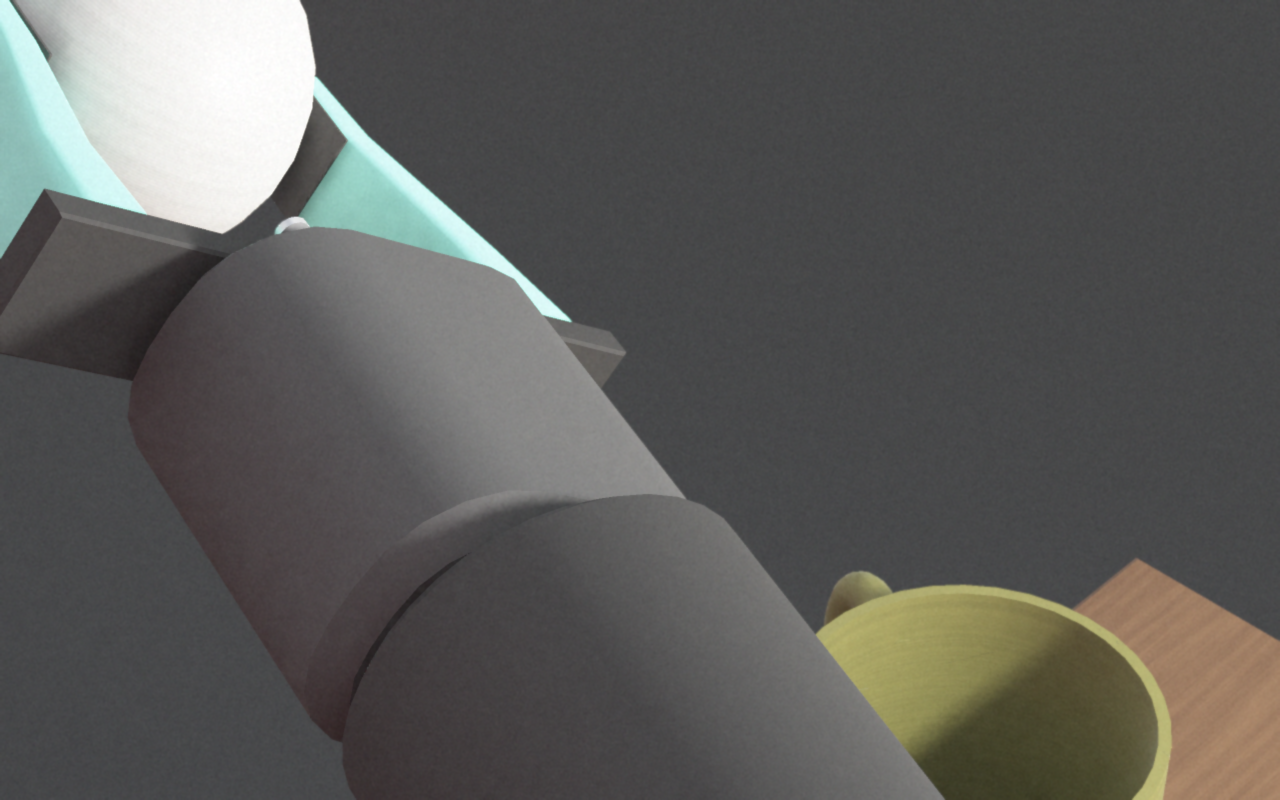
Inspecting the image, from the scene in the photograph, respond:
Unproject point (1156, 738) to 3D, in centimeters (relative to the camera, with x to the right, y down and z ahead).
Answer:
(12.1, 7.9, 80.9)

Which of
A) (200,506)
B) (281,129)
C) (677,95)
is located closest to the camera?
(200,506)

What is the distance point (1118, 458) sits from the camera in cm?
199.7

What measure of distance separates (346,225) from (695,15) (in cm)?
183.6

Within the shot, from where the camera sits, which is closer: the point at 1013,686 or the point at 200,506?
the point at 200,506

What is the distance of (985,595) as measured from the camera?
2.758ft

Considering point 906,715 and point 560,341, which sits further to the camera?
point 906,715

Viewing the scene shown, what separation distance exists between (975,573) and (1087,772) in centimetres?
106.4

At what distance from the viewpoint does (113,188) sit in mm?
456

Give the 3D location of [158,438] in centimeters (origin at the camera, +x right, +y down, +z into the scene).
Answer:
(-6.4, 0.5, 45.5)

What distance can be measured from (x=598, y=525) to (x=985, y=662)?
447 millimetres

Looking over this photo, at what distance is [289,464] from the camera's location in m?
0.434

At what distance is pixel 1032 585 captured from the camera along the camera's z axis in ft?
6.272

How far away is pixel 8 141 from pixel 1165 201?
177.8 centimetres

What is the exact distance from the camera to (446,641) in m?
0.414

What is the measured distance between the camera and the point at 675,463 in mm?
1986

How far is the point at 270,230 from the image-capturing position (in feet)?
7.057

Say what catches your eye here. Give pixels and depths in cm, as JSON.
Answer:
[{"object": "mug", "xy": [1002, 691], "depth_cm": 85.9}]
